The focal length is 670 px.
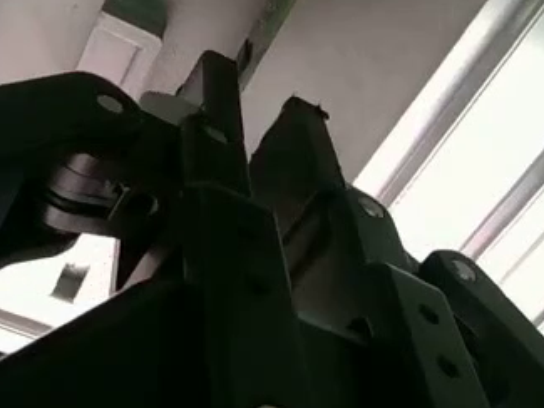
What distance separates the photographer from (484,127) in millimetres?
208

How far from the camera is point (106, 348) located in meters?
0.07

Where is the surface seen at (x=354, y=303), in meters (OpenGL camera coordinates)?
(0.012, -0.015, -0.102)

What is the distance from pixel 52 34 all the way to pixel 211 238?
0.356 feet

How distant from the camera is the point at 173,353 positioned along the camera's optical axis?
7.9 centimetres

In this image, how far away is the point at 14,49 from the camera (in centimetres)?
17.3

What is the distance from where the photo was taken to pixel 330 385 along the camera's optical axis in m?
0.09

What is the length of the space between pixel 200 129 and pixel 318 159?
3.1cm

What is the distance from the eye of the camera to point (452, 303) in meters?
0.12

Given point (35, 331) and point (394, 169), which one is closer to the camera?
point (394, 169)

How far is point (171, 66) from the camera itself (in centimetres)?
18.0

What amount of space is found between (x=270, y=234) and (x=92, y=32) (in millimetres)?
92

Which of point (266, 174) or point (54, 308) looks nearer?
point (266, 174)

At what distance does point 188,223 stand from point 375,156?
0.412 ft

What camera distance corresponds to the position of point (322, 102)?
0.625ft

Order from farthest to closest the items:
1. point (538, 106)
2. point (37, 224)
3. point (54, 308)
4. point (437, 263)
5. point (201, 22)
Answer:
point (54, 308), point (538, 106), point (201, 22), point (437, 263), point (37, 224)

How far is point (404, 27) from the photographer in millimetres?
179

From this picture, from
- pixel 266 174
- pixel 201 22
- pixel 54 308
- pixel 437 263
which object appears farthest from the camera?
pixel 54 308

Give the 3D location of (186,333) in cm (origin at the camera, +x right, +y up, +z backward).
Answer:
(-1.1, -1.6, -8.3)

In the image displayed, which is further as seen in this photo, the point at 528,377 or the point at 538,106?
the point at 538,106

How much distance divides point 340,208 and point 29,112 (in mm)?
58

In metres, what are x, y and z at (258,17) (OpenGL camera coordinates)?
(-0.004, 0.049, -0.172)

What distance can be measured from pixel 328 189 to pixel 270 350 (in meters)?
0.06
